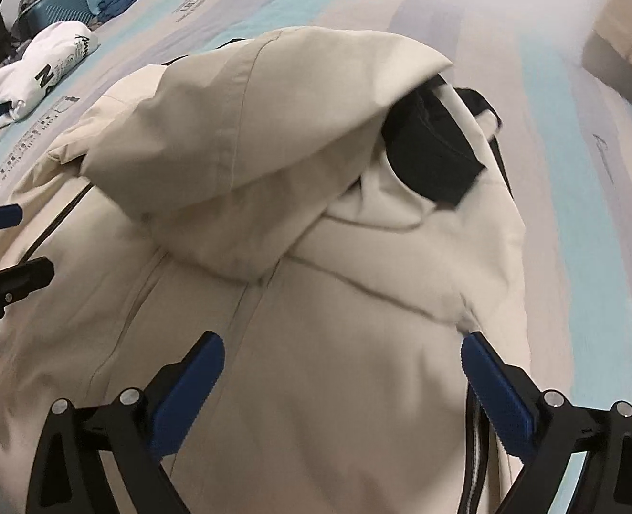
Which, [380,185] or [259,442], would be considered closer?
[259,442]

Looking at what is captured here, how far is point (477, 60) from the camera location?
40.1 centimetres

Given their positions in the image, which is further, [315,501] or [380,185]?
[380,185]

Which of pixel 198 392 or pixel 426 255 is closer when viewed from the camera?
pixel 198 392

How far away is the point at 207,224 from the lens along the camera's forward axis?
7.08 inches

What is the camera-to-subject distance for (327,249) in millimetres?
207

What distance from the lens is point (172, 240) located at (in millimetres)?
183

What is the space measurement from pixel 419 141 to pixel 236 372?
20.4 cm

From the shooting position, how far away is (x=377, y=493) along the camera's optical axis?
0.130m

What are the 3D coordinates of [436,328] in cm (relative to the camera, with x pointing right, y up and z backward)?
(7.9, -4.8, -18.2)

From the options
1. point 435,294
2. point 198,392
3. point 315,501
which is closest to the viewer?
point 198,392

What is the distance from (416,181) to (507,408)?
0.594ft

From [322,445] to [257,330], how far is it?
81 millimetres

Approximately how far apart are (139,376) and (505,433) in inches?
7.87

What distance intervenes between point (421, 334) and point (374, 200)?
10.3 centimetres

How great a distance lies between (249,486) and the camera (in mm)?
131

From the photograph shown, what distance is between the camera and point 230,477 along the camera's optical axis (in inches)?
5.22

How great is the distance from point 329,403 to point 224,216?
0.427 feet

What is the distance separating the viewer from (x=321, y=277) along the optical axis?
0.200 metres

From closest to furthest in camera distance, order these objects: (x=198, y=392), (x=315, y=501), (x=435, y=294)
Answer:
(x=198, y=392)
(x=315, y=501)
(x=435, y=294)

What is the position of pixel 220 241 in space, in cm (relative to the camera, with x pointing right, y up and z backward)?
(-6.2, 1.0, -18.4)

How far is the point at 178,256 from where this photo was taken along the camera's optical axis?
193 millimetres

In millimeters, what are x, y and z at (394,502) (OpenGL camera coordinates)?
(41, -146, -126)
